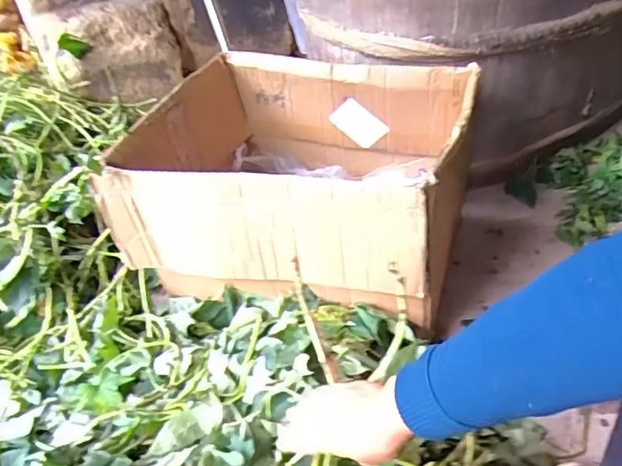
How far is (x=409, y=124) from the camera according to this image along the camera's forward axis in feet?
3.636

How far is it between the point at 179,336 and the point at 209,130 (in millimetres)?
471

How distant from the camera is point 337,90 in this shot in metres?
1.074

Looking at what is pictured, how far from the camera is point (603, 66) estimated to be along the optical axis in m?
1.259

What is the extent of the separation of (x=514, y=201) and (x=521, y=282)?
0.297 metres

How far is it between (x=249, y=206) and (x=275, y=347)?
0.717 feet

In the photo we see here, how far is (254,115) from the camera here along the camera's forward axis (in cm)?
119.4

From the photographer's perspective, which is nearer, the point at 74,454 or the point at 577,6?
the point at 74,454

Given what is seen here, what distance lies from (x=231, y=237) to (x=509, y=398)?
0.550m

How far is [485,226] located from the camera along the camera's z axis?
1226mm

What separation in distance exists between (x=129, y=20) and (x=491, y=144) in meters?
0.964

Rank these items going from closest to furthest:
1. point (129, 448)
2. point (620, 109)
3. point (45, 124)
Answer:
point (129, 448)
point (45, 124)
point (620, 109)

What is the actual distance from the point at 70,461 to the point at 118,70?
0.988m

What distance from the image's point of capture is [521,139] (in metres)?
1.273

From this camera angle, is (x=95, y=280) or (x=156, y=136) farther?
(x=95, y=280)

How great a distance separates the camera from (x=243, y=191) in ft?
2.638

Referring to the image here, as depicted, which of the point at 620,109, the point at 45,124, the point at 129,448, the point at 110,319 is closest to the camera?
the point at 129,448

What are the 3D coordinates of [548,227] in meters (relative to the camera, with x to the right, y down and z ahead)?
(0.535, -0.013, 1.172)

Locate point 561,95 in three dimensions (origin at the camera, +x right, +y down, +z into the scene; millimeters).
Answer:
(590, -325, 1228)

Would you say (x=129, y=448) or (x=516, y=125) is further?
(x=516, y=125)

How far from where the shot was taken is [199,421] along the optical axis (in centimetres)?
73.0

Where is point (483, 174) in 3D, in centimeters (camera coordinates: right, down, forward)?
(42.6, -14.5, 129.2)

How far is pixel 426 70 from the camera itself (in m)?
1.019
